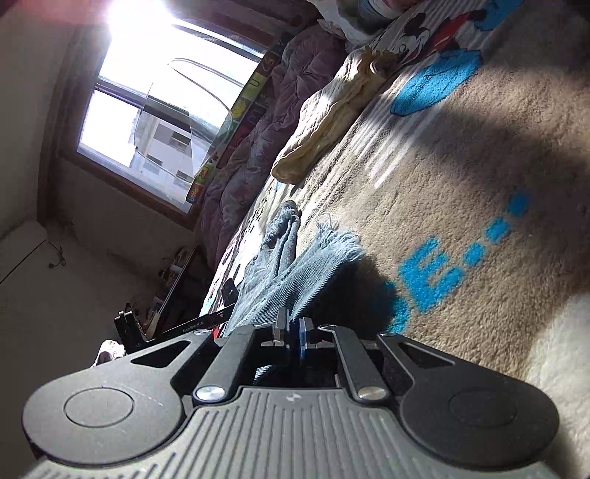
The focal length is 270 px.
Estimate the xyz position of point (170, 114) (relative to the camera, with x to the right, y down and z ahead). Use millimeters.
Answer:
(-852, -954, 1647)

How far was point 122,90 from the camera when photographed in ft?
4.970

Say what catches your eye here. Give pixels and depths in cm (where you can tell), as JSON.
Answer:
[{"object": "jeans", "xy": [316, 258]}, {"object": "blanket", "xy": [479, 184], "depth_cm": 9.2}]

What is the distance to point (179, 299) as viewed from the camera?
6.844ft

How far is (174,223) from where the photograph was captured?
2.019 metres

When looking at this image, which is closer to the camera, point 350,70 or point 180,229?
point 350,70

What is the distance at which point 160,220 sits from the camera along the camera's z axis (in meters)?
2.011

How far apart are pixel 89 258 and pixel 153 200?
907 millimetres

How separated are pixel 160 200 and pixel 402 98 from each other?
6.782ft

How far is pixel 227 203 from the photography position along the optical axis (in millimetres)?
1550

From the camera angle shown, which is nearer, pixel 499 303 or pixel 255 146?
pixel 499 303

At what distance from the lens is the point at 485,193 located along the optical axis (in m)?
0.087

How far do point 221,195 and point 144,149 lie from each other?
0.800 metres

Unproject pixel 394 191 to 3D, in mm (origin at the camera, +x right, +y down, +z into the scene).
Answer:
(62, -35, 156)

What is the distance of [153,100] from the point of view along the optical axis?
5.192 ft

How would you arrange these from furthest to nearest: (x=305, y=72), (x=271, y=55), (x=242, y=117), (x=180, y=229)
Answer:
(x=180, y=229), (x=242, y=117), (x=271, y=55), (x=305, y=72)

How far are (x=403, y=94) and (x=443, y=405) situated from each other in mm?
255

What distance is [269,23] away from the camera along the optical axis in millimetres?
1232
